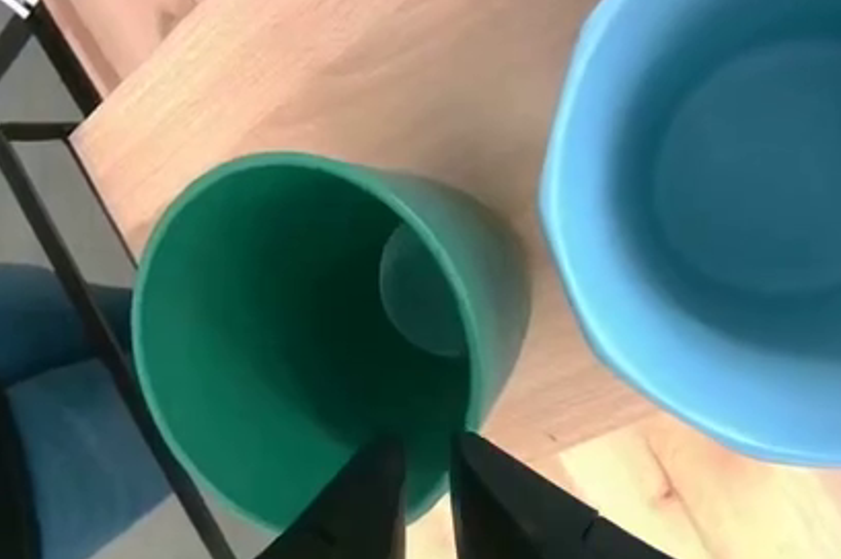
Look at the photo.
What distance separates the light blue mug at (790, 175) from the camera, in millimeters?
The light blue mug at (790, 175) sits about 168 mm away.
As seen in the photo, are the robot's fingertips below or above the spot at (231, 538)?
In the photo, the robot's fingertips are above the spot at (231, 538).
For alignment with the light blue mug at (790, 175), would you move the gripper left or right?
It's right for the light blue mug at (790, 175).
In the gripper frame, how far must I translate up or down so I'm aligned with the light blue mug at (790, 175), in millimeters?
In the gripper's own frame, the vertical correction needed to align with the light blue mug at (790, 175) is 36 mm up.
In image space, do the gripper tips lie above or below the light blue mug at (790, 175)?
The gripper tips appear below the light blue mug at (790, 175) in the shot.
